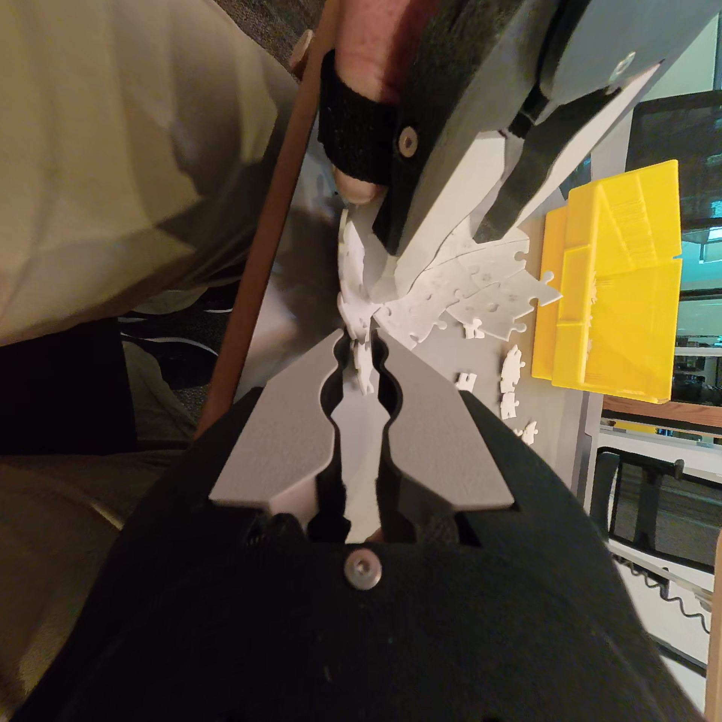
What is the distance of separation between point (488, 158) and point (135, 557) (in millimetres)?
119

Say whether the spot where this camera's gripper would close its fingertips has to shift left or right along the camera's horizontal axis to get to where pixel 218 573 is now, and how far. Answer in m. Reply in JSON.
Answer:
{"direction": "left", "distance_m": 0.024}

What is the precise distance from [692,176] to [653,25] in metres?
1.279

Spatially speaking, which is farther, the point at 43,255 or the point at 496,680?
the point at 43,255

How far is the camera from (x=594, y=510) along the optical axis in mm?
1640

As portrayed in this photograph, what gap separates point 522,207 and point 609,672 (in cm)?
15.3

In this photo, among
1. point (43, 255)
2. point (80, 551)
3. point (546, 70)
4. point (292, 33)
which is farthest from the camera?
point (292, 33)

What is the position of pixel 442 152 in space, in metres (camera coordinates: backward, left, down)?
(-0.069, -0.019, -0.047)

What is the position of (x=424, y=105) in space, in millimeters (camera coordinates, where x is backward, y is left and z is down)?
(-63, -13, -53)

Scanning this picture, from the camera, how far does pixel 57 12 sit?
0.346 feet

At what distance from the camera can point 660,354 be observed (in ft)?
1.492

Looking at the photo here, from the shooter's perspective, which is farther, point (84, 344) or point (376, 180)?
point (84, 344)

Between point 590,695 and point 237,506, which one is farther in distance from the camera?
point 237,506

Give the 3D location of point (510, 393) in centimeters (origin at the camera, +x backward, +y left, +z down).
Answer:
(-29.5, -14.6, 3.2)

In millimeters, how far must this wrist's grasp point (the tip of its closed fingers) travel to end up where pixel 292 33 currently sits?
1168

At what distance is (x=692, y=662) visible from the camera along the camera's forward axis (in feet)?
4.215

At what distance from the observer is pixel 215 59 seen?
0.496 ft

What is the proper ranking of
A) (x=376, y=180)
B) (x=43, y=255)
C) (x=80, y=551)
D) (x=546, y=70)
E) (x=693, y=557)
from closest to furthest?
1. (x=546, y=70)
2. (x=376, y=180)
3. (x=43, y=255)
4. (x=80, y=551)
5. (x=693, y=557)

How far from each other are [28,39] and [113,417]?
225 millimetres

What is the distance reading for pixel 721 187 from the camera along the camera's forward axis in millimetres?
834

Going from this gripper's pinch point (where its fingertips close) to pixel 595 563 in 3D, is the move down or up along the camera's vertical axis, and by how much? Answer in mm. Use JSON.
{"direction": "down", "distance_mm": 51}

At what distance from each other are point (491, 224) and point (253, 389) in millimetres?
146

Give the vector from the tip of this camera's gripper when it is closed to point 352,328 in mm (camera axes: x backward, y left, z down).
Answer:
(16, 4, 0)

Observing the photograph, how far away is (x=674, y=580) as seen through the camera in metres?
0.327

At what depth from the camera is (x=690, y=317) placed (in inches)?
189.27

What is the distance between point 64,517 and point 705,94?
1631mm

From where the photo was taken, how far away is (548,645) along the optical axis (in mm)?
42
